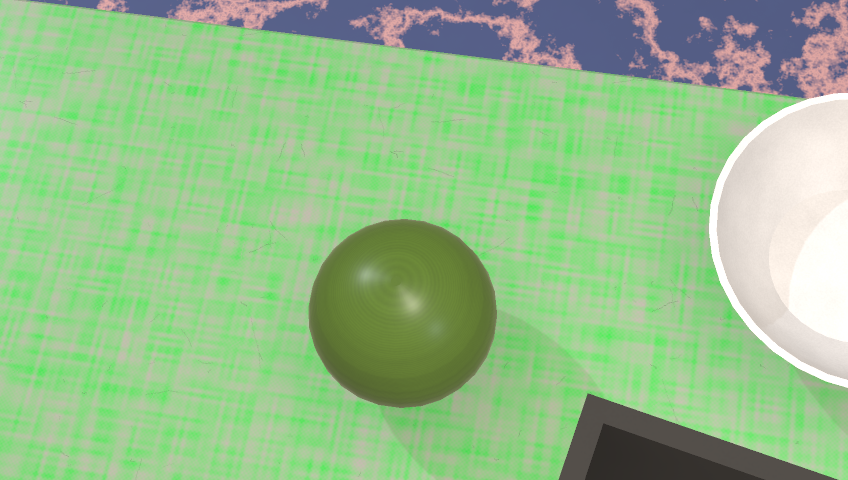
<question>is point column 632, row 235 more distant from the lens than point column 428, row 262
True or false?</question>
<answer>true</answer>
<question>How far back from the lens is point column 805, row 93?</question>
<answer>128.6 centimetres</answer>
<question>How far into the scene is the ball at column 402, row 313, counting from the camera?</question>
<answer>45.0 centimetres</answer>
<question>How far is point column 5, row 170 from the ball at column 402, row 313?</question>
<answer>21.7 centimetres</answer>
